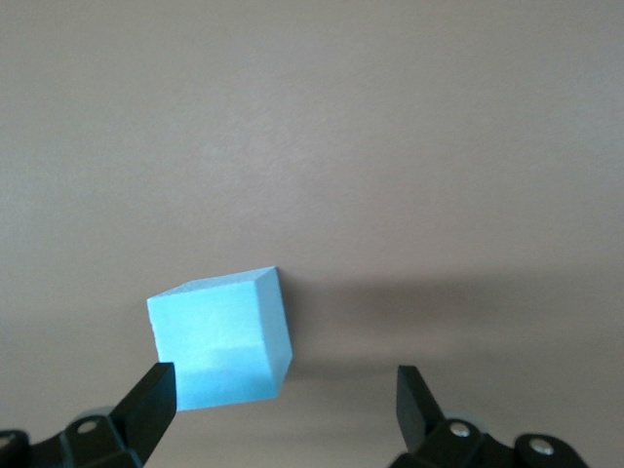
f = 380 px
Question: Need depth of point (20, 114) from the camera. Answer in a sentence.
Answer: The estimated depth of point (20, 114) from the camera is 10.4 in.

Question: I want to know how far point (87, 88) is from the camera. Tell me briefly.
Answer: The photo places point (87, 88) at a depth of 10.2 in.

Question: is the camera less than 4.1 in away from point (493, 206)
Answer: No.

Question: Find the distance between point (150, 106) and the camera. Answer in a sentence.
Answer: The estimated depth of point (150, 106) from the camera is 10.1 in.

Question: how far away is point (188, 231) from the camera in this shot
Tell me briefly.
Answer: The photo places point (188, 231) at a depth of 10.1 in.

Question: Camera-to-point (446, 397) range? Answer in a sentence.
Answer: In this image, the depth of point (446, 397) is roughly 9.6 in.

